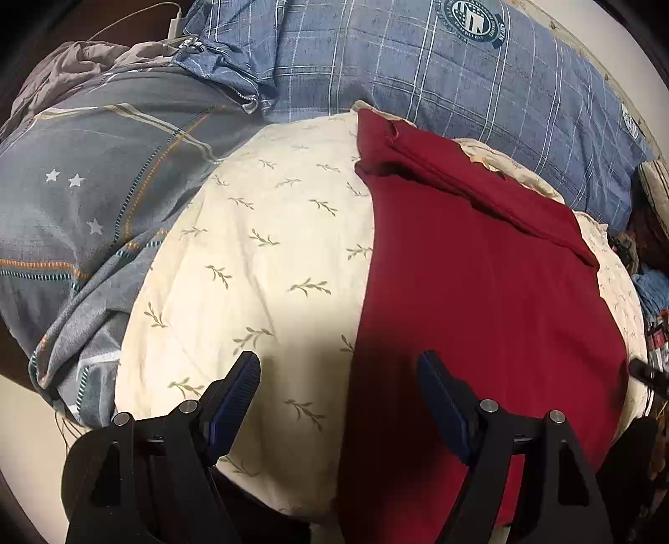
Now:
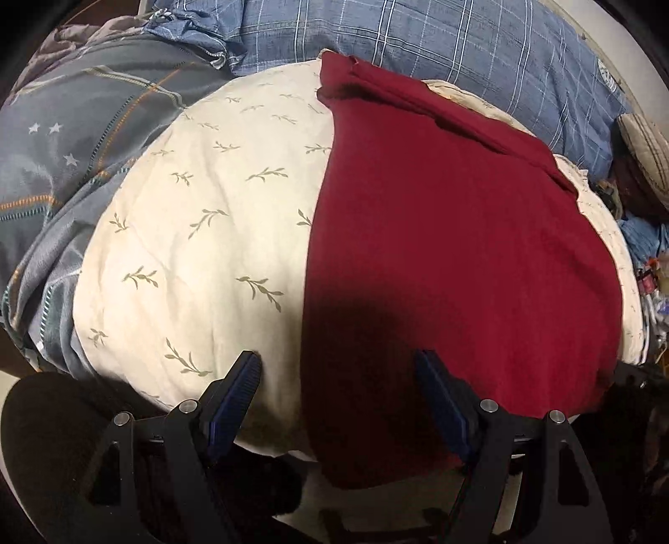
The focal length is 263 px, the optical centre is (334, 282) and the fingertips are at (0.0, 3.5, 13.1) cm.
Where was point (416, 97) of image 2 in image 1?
[454, 177]
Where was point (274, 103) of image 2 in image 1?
[311, 176]
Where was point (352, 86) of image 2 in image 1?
[392, 163]
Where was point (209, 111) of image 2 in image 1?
[242, 175]
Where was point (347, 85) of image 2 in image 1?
[387, 162]
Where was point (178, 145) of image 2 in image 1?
[211, 222]
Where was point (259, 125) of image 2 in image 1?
[297, 204]
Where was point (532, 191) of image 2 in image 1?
[556, 278]
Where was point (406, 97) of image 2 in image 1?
[445, 177]
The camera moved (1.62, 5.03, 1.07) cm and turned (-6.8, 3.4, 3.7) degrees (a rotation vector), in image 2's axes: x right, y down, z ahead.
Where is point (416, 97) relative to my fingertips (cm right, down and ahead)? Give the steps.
In image 1: (454, 177)
Lens distortion: too large to triangulate
Depth by eye ≈ 21.7 cm
Right of the camera ≈ 8.6 cm
Down from the camera ≈ -19.7 cm
From the fingertips = (right, down, depth) - fingertips = (8.6, -19.7, 21.7) - (0.0, 3.5, 13.1) = (8.6, -23.2, 8.6) cm
Is that point where the fingertips would close? no
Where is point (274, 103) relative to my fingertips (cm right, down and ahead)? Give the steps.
In image 1: (311, 176)
Lens distortion: too large to triangulate
Depth by eye ≈ 20.7 cm
Right of the camera ≈ -5.9 cm
Down from the camera ≈ -17.5 cm
From the fingertips = (right, down, depth) - fingertips = (-5.9, -17.5, 20.7) - (0.0, 3.5, 13.1) = (-5.9, -21.0, 7.6) cm
Is that point where the fingertips would close? no
